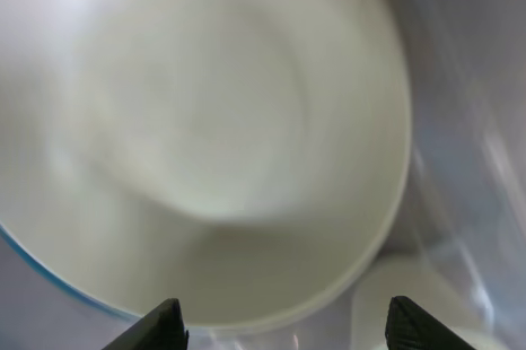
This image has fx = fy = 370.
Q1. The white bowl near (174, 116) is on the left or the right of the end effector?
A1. Left.

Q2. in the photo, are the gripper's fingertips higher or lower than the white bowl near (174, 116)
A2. Lower.

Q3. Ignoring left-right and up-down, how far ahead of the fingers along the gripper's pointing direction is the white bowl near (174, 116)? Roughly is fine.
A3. 13 cm.

